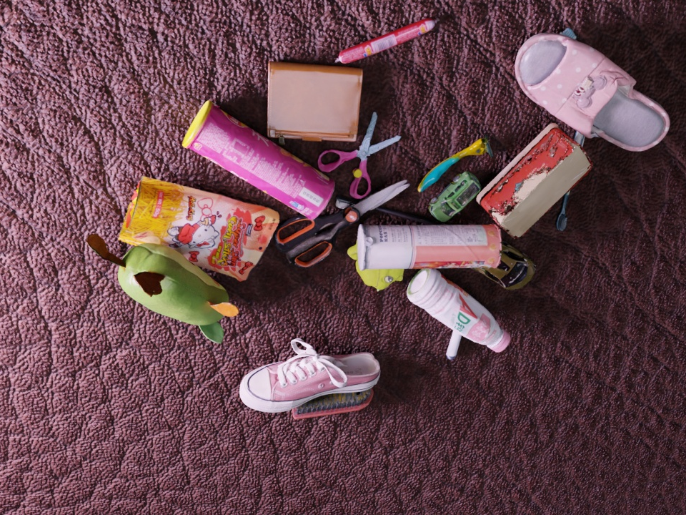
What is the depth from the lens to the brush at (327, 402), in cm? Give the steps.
Edges: (291, 410), (371, 398)
Physical size across the view ~ 14.2 cm
Size in the image = sqrt((371 - 291)**2 + (410 - 398)**2) = 81 px
Focal length ~ 660 px
Distance from the camera = focal length * physical size / size in the image = 660 * 14.2 / 81 = 115.7 cm
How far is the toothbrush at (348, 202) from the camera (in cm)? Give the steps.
Edges: (334, 204), (436, 222)
Physical size across the view ~ 16.2 cm
Size in the image = sqrt((436 - 334)**2 + (222 - 204)**2) = 104 px
Distance from the camera = focal length * physical size / size in the image = 660 * 16.2 / 104 = 102.8 cm
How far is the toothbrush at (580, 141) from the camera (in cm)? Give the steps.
Edges: (580, 133), (559, 231)
Physical size across the view ~ 16.2 cm
Size in the image = sqrt((580 - 559)**2 + (231 - 133)**2) = 100 px
Distance from the camera = focal length * physical size / size in the image = 660 * 16.2 / 100 = 106.9 cm
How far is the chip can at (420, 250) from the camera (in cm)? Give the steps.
Edges: (357, 246), (501, 246)
Physical size across the view ~ 22.2 cm
Size in the image = 501 - 357 = 144 px
Distance from the camera = focal length * physical size / size in the image = 660 * 22.2 / 144 = 101.8 cm
